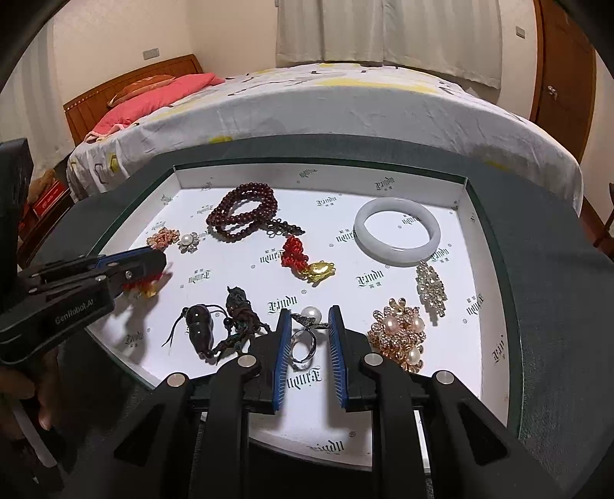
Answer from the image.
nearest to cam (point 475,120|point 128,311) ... point 128,311
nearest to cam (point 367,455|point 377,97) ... point 367,455
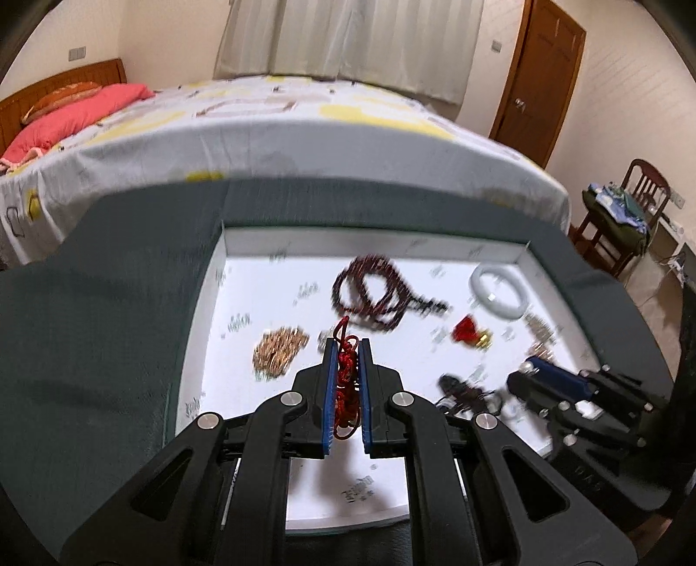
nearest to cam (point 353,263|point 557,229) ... point 353,263
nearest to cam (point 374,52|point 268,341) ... point 268,341
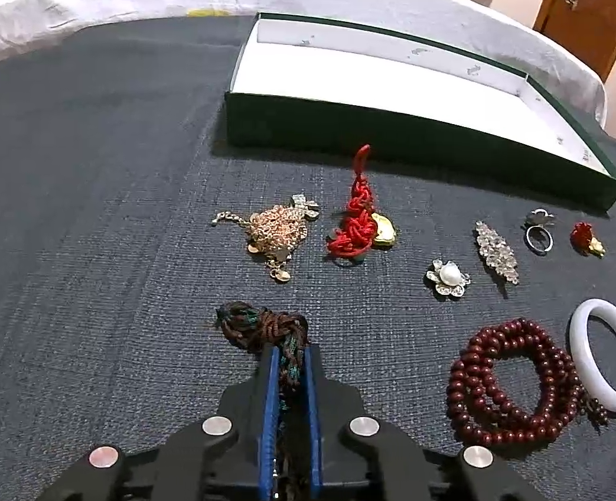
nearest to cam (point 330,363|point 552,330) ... point 330,363
